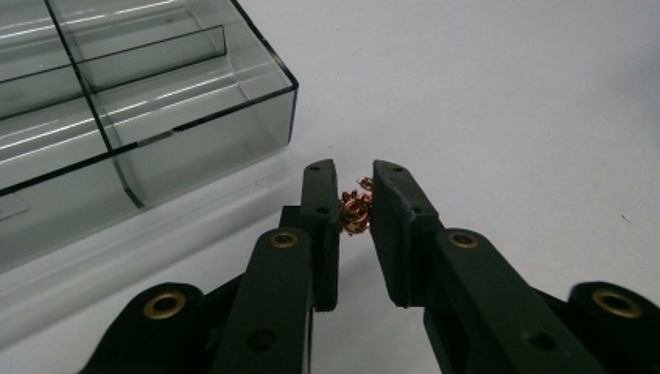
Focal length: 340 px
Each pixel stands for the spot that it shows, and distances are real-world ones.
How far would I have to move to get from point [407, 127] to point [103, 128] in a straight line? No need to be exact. 0.13 m.
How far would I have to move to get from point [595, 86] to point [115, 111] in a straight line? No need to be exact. 0.26 m.
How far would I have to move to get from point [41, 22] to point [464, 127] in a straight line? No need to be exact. 0.22 m.
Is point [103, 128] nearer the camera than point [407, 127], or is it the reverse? Point [103, 128].
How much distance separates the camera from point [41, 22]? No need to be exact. 0.16 m.
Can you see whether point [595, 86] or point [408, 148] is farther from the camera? Point [595, 86].
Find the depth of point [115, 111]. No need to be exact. 0.15 m.
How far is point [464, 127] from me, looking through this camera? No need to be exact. 0.17 m.
